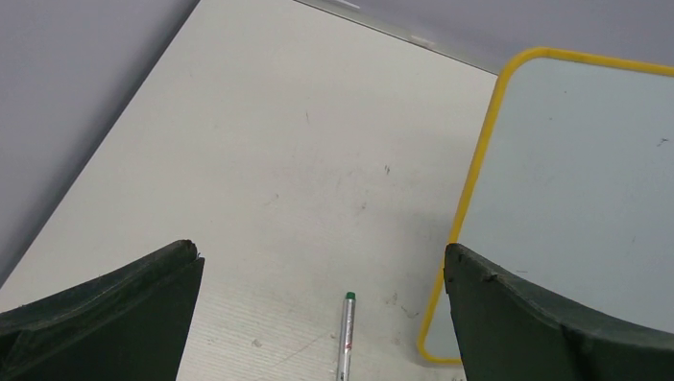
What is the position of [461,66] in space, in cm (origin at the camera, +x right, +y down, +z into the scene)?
(18.0, -17.9, 60.8)

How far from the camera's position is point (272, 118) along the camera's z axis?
49.9 cm

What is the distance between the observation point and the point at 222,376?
0.357m

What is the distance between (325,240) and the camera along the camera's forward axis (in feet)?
1.435

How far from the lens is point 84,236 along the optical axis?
39.1 cm

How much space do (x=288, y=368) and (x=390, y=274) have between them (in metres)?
0.138

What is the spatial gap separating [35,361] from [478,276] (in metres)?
0.099

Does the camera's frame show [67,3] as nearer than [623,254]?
No

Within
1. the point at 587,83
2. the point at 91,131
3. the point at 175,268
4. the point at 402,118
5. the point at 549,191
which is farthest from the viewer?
the point at 402,118

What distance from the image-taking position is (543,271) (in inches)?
12.58

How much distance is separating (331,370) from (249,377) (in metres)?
0.075

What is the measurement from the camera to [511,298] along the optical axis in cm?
9.1

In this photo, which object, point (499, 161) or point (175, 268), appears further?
point (499, 161)

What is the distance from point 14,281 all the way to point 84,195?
3.83 inches

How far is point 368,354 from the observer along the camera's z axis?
0.390m

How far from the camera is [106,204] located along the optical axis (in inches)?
16.10

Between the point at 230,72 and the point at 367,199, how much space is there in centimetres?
23.3

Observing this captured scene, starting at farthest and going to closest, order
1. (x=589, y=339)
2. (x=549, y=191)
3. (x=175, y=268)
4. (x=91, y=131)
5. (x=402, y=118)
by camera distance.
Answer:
(x=402, y=118), (x=91, y=131), (x=549, y=191), (x=175, y=268), (x=589, y=339)

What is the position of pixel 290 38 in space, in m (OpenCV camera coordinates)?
(-0.063, -0.204, 0.566)

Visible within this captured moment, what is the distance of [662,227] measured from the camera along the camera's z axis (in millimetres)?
300

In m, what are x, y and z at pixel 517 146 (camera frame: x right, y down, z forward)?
(0.123, -0.030, 0.284)

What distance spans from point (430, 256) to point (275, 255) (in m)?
0.168

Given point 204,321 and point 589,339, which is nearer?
point 589,339
